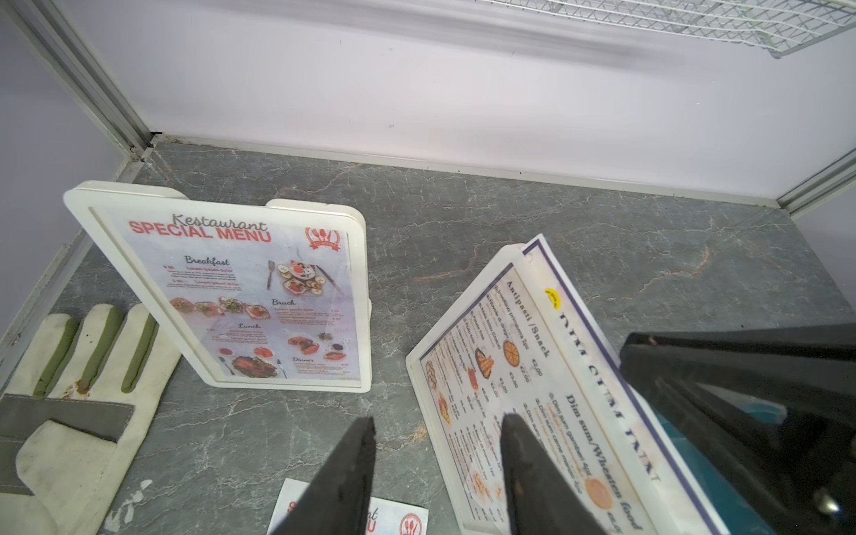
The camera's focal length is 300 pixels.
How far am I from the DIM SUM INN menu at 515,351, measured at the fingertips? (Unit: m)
0.101 m

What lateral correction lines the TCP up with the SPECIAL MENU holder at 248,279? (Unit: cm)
Left by 13.0 cm

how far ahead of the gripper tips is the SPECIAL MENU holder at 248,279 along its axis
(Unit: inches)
4.9 in

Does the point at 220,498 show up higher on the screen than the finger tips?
No

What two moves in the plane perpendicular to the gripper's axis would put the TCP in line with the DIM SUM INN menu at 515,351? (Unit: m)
Right by 0.051 m and down by 0.039 m

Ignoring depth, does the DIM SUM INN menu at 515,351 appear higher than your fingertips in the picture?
Yes

